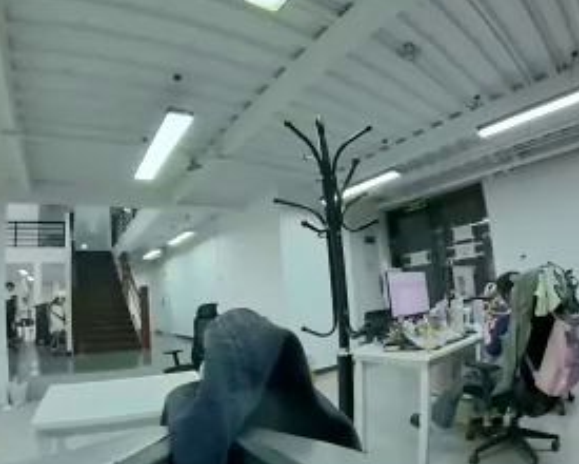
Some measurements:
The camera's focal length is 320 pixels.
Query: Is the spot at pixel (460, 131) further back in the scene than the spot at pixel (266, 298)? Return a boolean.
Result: False
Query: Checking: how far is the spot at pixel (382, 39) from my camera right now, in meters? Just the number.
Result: 2.27
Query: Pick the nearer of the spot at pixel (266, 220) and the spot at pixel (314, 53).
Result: spot at pixel (314, 53)
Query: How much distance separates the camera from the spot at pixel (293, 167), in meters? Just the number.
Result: 4.32
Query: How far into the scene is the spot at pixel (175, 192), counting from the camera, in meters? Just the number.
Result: 4.45
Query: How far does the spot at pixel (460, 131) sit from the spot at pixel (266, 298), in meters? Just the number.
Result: 3.27
